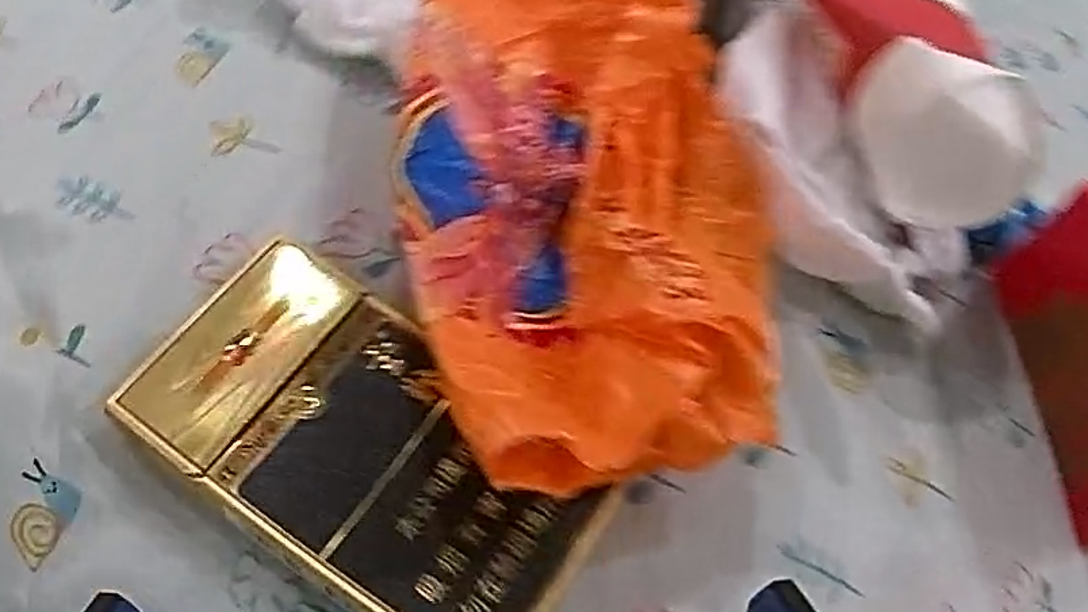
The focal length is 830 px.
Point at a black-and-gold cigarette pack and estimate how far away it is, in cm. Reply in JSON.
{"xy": [298, 401], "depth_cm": 16.2}
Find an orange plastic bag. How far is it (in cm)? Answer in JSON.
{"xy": [583, 211], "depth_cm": 17.7}
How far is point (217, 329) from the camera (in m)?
0.166
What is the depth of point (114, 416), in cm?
15.5
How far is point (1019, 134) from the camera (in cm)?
16.5
